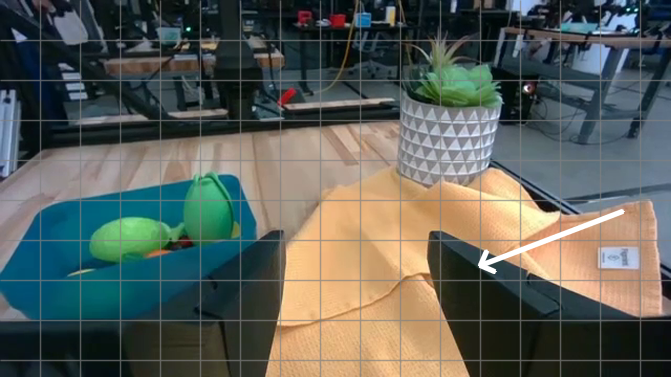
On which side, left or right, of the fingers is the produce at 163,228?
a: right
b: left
b
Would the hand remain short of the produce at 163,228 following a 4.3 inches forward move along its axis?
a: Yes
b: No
a
